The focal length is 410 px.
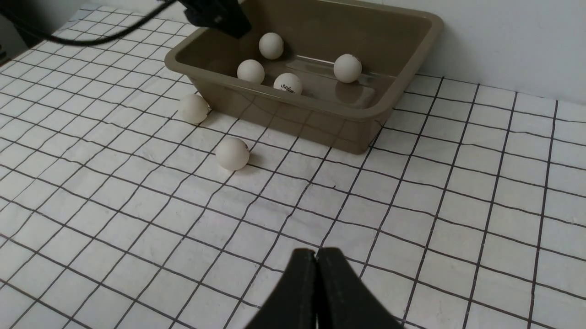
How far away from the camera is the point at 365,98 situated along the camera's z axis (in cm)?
58.7

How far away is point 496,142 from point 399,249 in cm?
19.8

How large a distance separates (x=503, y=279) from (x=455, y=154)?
6.59 inches

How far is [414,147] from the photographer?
1.692 feet

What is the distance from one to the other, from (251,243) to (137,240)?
132mm

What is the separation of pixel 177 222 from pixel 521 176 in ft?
1.28

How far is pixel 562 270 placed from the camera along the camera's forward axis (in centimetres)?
38.2

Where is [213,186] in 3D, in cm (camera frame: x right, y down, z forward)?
(-10.8, 1.8, 50.7)

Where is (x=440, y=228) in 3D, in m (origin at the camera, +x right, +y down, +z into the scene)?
(0.143, 0.058, 0.430)

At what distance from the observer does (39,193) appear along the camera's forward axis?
1.762ft

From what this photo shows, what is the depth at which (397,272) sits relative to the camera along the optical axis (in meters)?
0.40

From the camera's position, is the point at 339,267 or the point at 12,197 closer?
the point at 339,267

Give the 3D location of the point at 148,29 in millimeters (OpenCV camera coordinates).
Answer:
(-305, -285, 831)

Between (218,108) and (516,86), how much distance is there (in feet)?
1.34

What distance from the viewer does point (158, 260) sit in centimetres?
44.2

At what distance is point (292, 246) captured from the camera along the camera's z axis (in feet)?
1.43

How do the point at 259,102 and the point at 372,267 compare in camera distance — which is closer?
the point at 372,267

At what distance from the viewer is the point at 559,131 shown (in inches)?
19.85

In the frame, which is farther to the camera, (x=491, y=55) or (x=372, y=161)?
(x=491, y=55)

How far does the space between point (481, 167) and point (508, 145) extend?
0.05m

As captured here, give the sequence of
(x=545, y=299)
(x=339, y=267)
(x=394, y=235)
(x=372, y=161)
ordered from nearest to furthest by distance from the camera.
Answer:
(x=339, y=267) → (x=545, y=299) → (x=394, y=235) → (x=372, y=161)

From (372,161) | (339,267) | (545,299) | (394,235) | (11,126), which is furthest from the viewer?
(11,126)

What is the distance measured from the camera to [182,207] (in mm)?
489
